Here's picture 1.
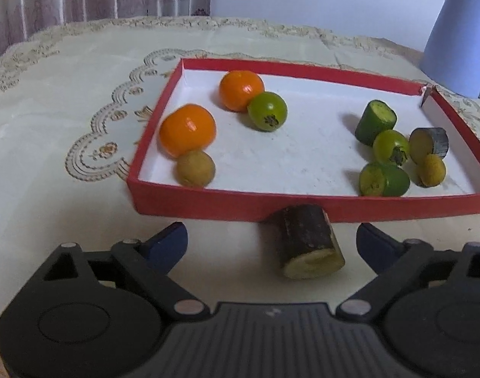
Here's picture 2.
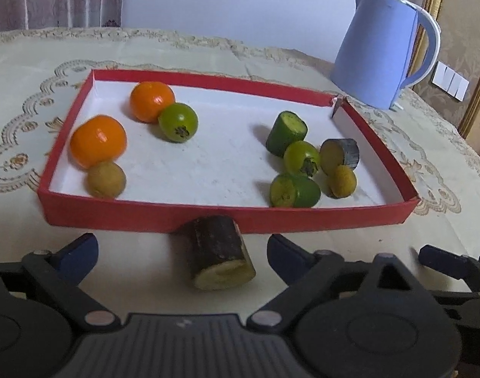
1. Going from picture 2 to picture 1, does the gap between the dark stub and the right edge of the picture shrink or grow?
Shrink
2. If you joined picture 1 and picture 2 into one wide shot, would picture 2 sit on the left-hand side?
No
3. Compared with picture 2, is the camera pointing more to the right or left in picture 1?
Left
